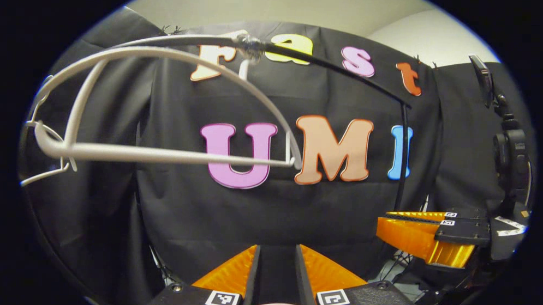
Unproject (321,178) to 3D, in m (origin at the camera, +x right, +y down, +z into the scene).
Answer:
(0.111, 0.065, 0.376)

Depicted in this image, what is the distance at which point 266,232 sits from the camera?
14.57 inches

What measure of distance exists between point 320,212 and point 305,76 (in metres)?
0.36

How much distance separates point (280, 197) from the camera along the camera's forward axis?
37.0 cm

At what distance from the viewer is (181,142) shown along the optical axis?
1.192 feet

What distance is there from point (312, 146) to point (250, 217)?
0.23 m

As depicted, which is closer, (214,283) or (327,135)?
(214,283)

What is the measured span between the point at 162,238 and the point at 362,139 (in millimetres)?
603

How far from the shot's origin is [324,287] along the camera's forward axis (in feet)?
0.20

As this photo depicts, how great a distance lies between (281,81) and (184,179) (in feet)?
1.08

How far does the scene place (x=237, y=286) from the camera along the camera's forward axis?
0.06 metres

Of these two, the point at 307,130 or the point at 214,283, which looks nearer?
the point at 214,283

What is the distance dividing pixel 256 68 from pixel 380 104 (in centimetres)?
32.0

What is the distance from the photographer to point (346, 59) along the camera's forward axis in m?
0.39

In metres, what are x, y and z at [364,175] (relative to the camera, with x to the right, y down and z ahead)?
(0.228, 0.060, 0.383)

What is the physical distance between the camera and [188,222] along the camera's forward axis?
364 mm

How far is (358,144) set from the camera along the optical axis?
37.7cm

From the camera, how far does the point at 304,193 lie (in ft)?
1.23

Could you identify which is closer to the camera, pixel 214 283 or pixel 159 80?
pixel 214 283

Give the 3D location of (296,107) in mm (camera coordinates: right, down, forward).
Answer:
(53, -111, 363)

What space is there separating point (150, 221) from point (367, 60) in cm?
80.0
